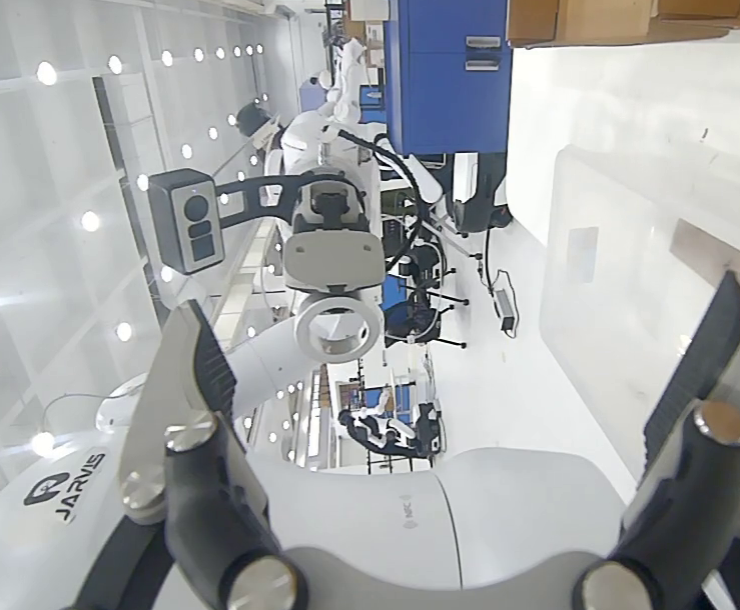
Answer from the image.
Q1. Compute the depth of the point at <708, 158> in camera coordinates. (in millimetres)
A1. About 333 millimetres.

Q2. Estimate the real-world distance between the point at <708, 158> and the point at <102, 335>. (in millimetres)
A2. About 6000 millimetres.

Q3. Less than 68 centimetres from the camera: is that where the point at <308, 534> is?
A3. Yes.

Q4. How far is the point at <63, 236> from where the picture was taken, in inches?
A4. About 194.3 inches.

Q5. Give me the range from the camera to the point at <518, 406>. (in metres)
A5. About 2.765 metres.

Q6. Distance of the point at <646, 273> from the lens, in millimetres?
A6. About 425 millimetres.

